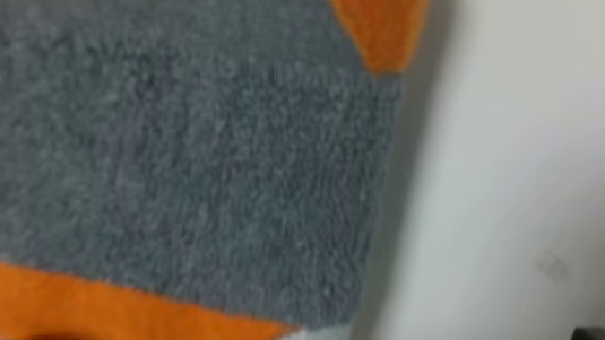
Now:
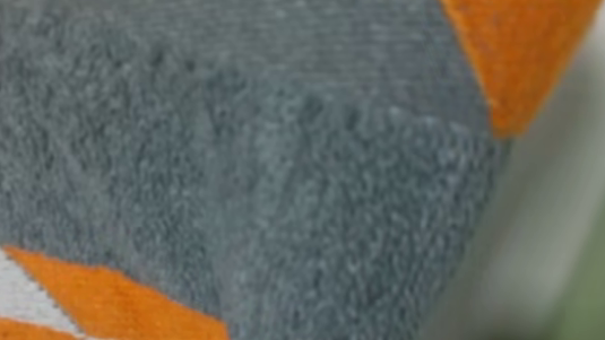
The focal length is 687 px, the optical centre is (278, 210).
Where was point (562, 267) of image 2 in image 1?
out of view
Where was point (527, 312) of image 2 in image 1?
out of view
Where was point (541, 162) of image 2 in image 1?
out of view
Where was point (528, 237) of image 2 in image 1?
out of view
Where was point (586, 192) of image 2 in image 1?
out of view
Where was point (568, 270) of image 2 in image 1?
out of view
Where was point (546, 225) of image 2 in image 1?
out of view
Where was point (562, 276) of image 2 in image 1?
out of view
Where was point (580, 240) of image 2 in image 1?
out of view
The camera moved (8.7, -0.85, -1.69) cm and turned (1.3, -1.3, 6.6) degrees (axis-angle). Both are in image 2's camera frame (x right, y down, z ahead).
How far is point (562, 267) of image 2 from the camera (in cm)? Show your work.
In image 1: out of view, so can't triangulate
Depth: about 16.3 cm
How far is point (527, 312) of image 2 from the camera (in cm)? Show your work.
In image 1: out of view, so can't triangulate
Depth: about 16.7 cm
